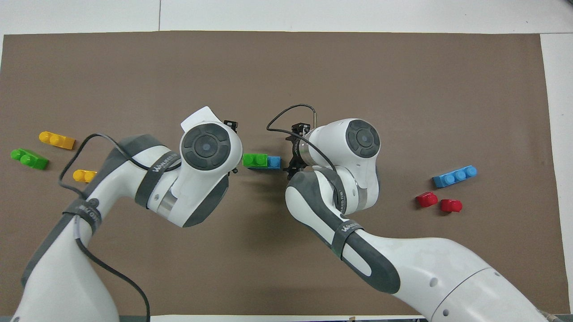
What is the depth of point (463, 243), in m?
0.837
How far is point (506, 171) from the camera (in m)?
0.849
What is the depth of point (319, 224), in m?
0.493
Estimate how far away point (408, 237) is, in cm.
83.7
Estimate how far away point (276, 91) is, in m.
0.885
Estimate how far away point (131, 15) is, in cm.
91.3
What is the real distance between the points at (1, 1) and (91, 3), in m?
0.274
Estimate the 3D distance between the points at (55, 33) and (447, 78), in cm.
116.4
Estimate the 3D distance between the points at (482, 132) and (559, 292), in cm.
46.5
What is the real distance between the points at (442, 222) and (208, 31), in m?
0.852
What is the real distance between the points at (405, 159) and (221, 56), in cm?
60.3
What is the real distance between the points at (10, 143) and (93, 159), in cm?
25.4
